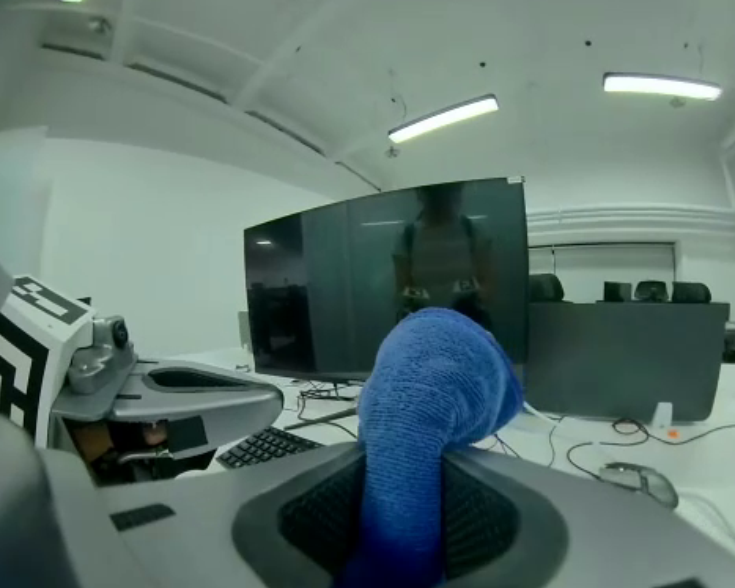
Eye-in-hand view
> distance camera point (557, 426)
32.7 centimeters
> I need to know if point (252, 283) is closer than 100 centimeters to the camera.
yep
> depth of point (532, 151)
242.6 centimeters
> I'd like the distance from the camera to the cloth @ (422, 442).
7.3 centimeters
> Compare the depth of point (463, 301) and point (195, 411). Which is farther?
point (463, 301)
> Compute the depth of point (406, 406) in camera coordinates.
8.1 centimeters
